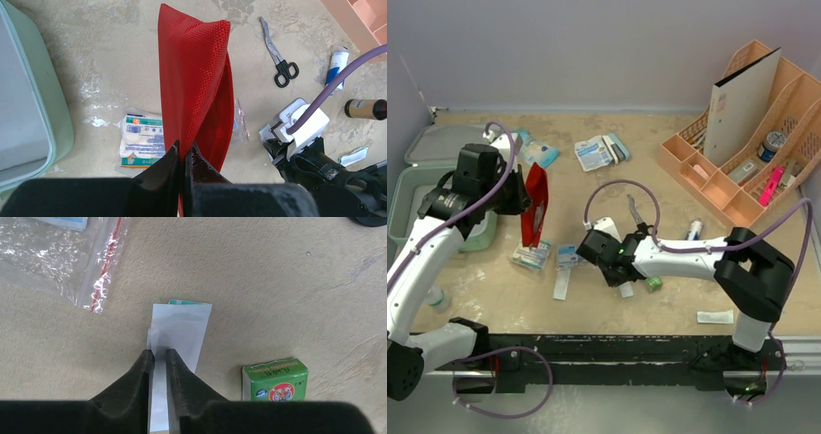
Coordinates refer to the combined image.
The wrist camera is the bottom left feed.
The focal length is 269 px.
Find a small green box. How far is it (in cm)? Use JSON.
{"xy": [274, 379], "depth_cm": 15.0}
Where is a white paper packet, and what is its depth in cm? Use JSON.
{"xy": [180, 332], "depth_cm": 14.8}
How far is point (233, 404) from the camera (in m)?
0.034
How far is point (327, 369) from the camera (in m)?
0.175
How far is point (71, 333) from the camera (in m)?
0.141
